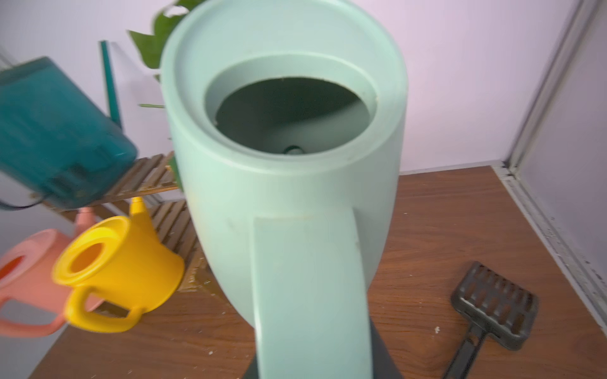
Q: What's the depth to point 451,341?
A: About 0.330 m from the camera.
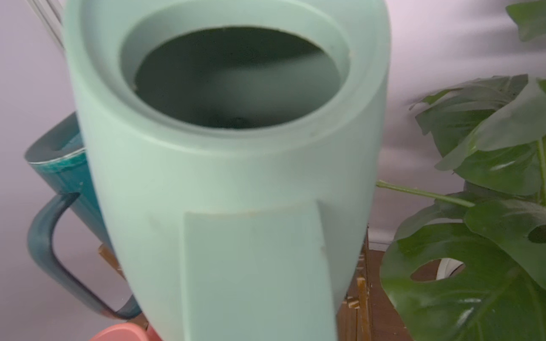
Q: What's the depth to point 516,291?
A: About 0.181 m from the camera.
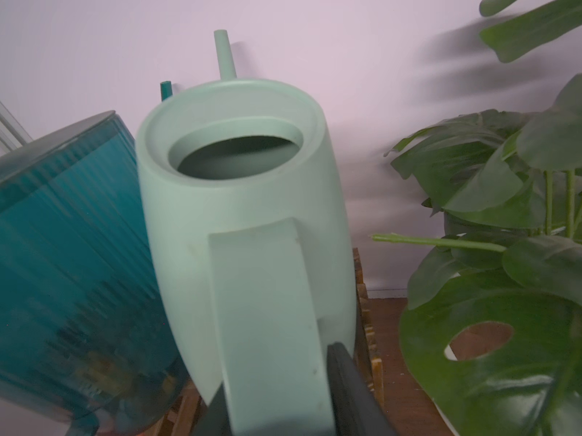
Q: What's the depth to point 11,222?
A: About 0.112 m from the camera.
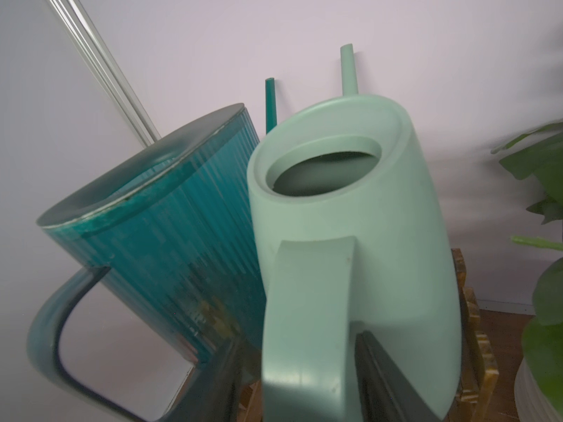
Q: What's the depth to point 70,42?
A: About 0.421 m from the camera.
